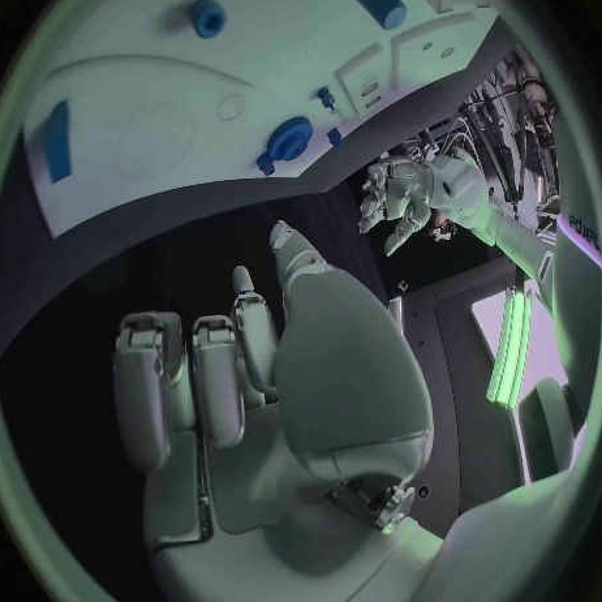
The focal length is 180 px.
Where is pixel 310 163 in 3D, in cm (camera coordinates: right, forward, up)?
(2.2, 32.3, 22.8)

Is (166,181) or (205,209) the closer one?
(166,181)

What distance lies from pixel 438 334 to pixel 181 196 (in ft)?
8.222

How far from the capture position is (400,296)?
2727 millimetres

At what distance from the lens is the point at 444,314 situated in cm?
194.8

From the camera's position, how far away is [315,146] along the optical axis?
260mm

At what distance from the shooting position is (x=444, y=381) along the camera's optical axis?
1.348 metres

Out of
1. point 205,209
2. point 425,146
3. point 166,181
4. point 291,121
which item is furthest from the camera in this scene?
point 425,146

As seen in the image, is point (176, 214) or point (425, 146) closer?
point (176, 214)

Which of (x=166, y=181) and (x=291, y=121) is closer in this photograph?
(x=166, y=181)

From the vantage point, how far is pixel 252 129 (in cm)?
14.2

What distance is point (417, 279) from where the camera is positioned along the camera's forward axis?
102.32 inches

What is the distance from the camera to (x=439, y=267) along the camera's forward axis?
2465 mm

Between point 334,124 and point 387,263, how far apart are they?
2.759 metres

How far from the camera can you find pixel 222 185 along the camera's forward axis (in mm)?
227

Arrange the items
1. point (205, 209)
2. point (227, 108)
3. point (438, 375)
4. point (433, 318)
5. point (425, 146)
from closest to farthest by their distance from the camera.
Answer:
1. point (227, 108)
2. point (205, 209)
3. point (425, 146)
4. point (438, 375)
5. point (433, 318)

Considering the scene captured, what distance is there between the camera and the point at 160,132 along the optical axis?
0.249 ft

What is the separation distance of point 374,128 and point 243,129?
315 mm

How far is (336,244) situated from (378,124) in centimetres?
108.3

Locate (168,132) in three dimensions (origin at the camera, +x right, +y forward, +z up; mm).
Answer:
(-94, 81, 98)

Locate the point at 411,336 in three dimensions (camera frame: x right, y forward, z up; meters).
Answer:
(1.428, 2.016, -0.370)

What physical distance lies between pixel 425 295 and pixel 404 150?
6.351ft

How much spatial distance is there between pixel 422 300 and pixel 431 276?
474 millimetres
